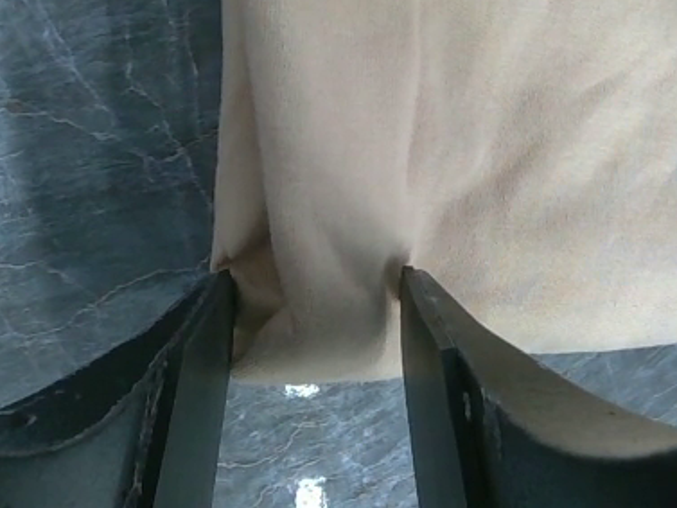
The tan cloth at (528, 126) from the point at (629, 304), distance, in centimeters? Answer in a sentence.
distance from the tan cloth at (528, 126) to the point at (629, 304) is roughly 5.6 cm
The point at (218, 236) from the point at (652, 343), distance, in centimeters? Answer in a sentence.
distance from the point at (218, 236) to the point at (652, 343) is roughly 11.9 cm
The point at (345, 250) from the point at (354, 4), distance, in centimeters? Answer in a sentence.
distance from the point at (345, 250) to the point at (354, 4) is roughly 5.0 cm
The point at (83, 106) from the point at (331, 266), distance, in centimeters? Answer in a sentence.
distance from the point at (83, 106) to the point at (331, 266) is roughly 5.9 cm
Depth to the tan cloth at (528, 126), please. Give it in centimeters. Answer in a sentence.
The range from the camera to the tan cloth at (528, 126) is 15.8 cm.
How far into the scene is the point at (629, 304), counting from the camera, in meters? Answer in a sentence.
Seen from the camera, the point at (629, 304) lies at a depth of 0.180 m.
